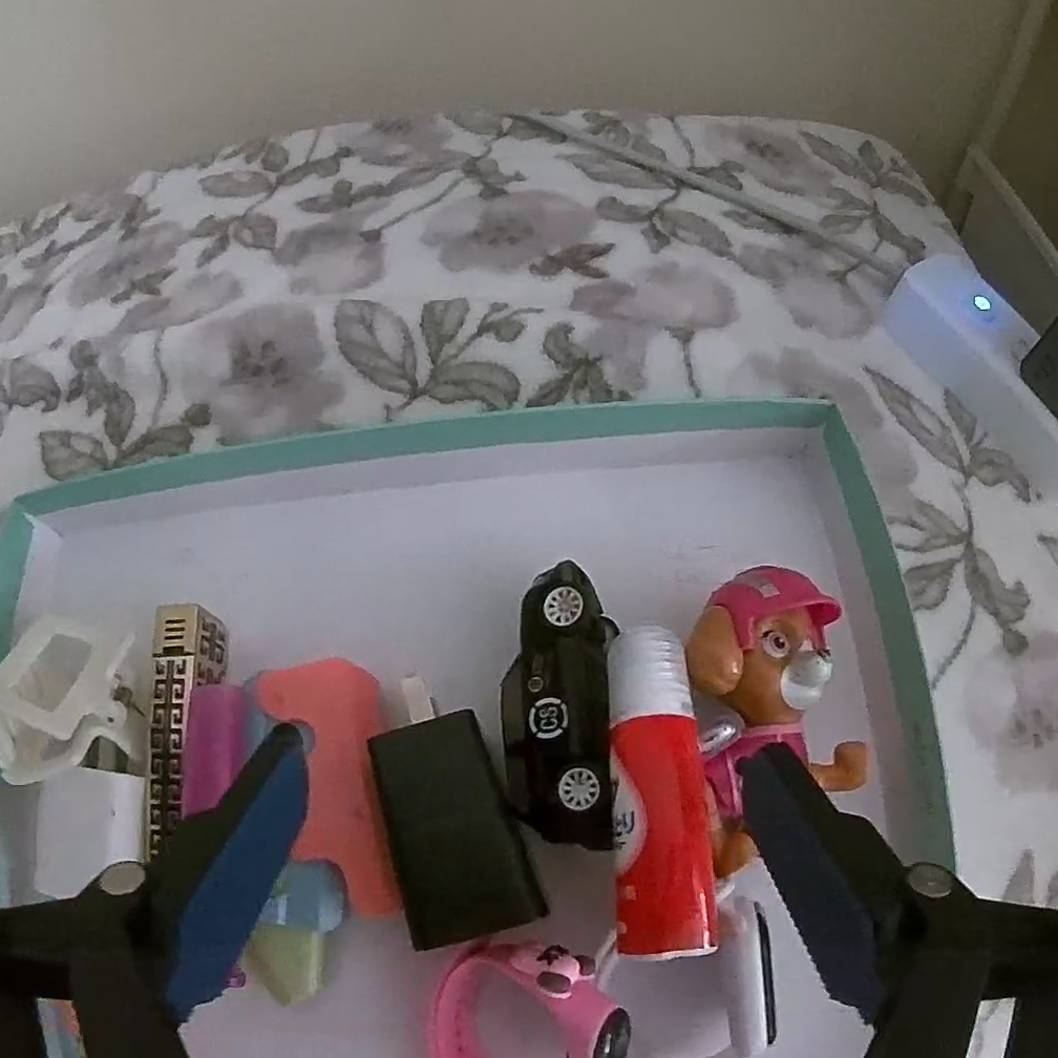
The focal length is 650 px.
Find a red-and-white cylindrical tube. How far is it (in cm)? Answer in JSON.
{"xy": [659, 796], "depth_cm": 12.5}
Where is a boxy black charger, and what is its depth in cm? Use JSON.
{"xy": [456, 826], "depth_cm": 13.1}
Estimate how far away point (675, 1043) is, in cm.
14.0
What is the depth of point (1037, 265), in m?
0.274
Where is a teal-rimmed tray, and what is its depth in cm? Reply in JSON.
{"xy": [874, 553], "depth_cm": 17.2}
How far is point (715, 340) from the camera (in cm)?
23.0
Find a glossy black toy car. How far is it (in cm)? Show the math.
Position in the image: (559, 713)
Endpoints: (555, 843), (560, 562)
Size in the image = √((560 - 555)² + (843 - 562)²) = 281 px
Real size ≈ 6.9 cm
Depth = focal length × real size / size in the image = 650 × 6.9 / 281 = 16.0 cm
